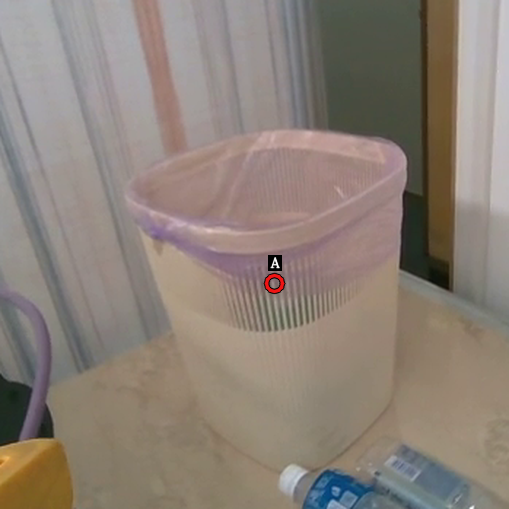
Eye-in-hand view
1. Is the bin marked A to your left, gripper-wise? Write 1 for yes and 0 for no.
1
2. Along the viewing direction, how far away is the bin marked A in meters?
0.484 meters.
